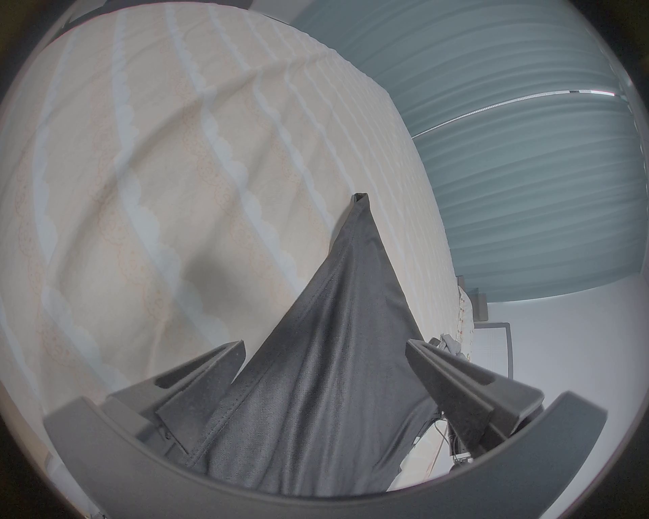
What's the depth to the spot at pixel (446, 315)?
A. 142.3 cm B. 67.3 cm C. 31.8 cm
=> B
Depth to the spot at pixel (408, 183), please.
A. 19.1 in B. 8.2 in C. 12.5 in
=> A
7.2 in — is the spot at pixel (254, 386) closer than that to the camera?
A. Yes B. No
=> A
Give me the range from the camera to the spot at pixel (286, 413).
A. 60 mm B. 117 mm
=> B
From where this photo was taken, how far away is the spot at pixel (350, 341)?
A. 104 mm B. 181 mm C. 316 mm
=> B
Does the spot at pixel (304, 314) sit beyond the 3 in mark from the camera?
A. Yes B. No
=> A
